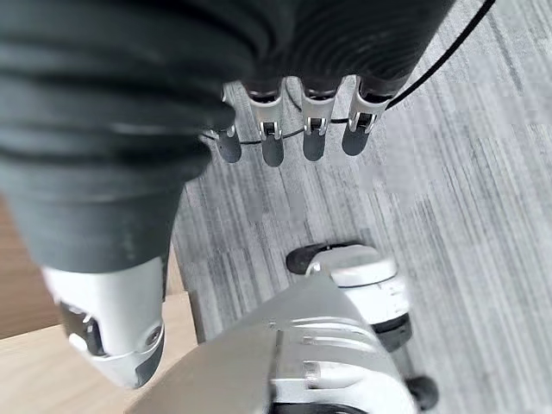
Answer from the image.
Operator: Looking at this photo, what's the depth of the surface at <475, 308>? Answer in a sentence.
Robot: Measured from the camera, the surface at <475, 308> is 0.544 metres away.
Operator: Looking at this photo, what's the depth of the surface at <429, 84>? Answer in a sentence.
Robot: Measured from the camera, the surface at <429, 84> is 0.599 metres away.
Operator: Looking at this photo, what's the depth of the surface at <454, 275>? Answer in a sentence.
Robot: Measured from the camera, the surface at <454, 275> is 0.558 metres away.
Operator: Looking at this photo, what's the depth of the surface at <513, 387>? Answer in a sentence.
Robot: Measured from the camera, the surface at <513, 387> is 0.515 metres away.
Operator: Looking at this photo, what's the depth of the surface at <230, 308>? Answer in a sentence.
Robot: Measured from the camera, the surface at <230, 308> is 0.697 metres away.
